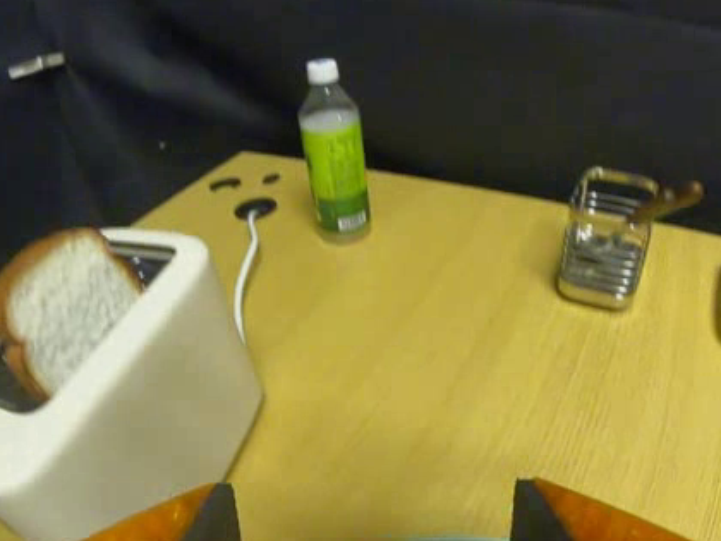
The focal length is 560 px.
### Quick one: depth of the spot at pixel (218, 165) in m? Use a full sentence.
The estimated depth of the spot at pixel (218, 165) from the camera is 0.953 meters.

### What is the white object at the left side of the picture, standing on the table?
It is a toaster.

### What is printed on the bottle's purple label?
The label is green, not purple.

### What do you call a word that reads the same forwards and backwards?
A palindrome

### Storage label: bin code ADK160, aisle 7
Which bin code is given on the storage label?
The bin code is ADK160.

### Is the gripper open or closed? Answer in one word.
Open

